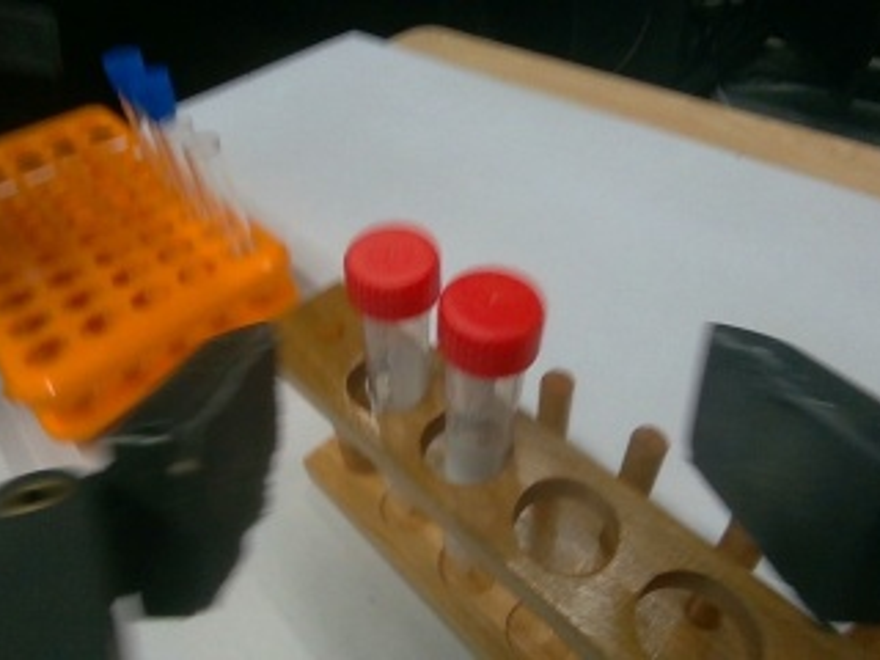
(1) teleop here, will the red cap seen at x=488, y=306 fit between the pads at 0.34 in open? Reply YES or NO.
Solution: NO
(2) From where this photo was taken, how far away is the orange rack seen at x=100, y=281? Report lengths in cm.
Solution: roughly 26.7 cm
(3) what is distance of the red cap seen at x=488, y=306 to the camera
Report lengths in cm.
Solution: roughly 11.3 cm
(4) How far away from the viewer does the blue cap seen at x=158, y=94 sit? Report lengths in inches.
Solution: roughly 10.1 in
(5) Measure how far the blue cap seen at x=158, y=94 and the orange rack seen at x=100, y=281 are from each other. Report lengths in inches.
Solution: roughly 3.4 in
